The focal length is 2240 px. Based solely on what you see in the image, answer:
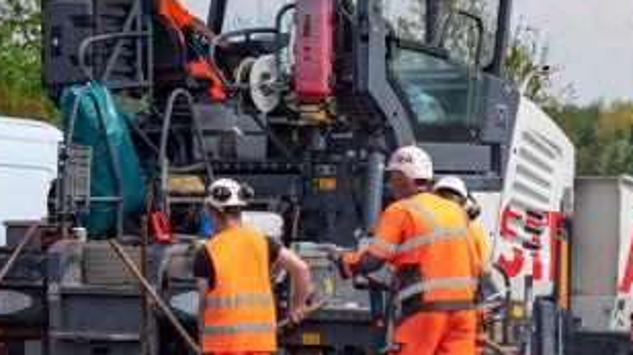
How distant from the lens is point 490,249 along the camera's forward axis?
13.6 m

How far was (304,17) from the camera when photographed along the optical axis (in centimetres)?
1281

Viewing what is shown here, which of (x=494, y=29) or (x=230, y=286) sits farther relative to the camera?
(x=494, y=29)

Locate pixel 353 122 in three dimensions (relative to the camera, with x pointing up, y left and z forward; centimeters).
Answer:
(33, -22, 1330)

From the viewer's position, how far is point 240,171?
44.6ft

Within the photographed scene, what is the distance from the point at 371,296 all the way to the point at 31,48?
62.2 feet

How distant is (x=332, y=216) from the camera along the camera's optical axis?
44.1ft

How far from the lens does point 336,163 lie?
13.4 meters

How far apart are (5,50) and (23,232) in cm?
1812

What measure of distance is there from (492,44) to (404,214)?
2631mm

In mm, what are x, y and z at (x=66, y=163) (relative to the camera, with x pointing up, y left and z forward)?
(86, 1498, 13431)

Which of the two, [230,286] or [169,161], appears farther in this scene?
[169,161]

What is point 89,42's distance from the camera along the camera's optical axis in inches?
536

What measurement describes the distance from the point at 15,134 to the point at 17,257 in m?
6.19

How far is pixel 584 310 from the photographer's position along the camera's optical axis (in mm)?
14591

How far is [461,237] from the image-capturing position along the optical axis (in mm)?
11594

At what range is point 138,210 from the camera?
533 inches

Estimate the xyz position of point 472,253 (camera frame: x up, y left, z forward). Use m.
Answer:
(-0.39, -0.81, 11.63)

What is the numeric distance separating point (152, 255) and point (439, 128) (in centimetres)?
195

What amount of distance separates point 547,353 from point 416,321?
2544mm
